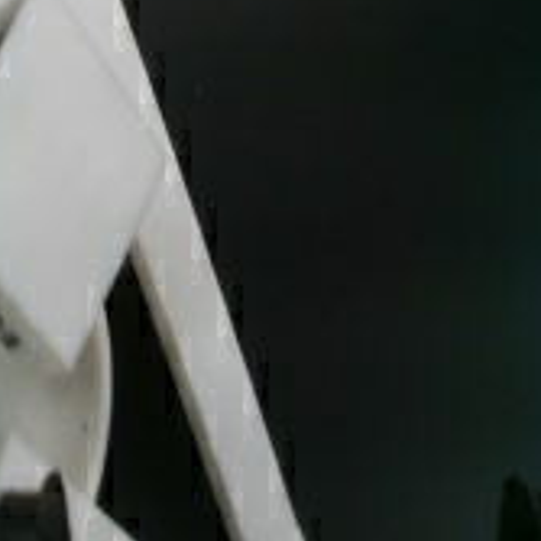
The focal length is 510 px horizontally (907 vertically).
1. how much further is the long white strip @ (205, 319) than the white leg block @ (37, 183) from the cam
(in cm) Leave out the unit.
8.3
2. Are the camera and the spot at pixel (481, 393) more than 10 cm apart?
Yes
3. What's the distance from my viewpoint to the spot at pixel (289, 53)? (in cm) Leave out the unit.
23.4
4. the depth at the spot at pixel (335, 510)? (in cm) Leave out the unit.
25.6
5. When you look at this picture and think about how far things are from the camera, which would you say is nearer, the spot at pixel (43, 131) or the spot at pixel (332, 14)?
spot at pixel (43, 131)
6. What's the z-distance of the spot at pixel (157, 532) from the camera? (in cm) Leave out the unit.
21.3
